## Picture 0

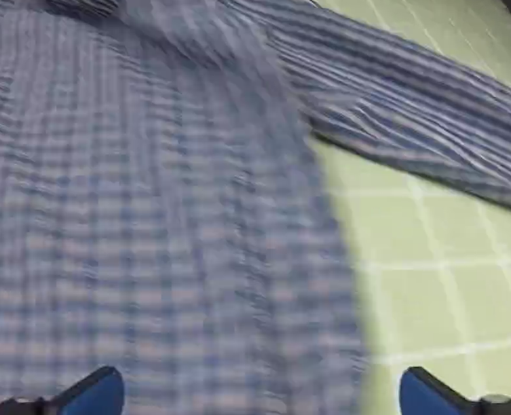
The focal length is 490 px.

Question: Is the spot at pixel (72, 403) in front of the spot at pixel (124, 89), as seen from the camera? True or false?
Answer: True

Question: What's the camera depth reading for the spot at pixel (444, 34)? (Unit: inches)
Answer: 14.9

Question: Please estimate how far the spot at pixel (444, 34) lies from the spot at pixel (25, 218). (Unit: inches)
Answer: 13.9

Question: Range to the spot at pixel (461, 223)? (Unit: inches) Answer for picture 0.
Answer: 9.7

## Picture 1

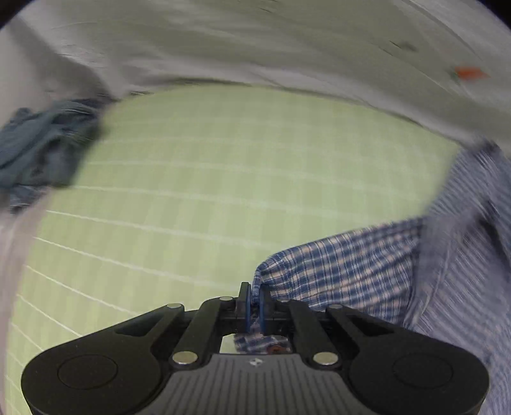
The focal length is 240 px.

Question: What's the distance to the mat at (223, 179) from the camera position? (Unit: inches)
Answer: 10.0

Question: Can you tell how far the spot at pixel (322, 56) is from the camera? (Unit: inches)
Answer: 12.3

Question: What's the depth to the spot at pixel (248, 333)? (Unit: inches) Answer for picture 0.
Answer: 7.4

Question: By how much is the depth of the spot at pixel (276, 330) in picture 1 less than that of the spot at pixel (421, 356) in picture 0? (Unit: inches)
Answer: 4.1

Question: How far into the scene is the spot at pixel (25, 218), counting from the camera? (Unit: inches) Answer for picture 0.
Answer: 8.7

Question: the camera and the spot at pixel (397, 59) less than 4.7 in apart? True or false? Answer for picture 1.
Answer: False

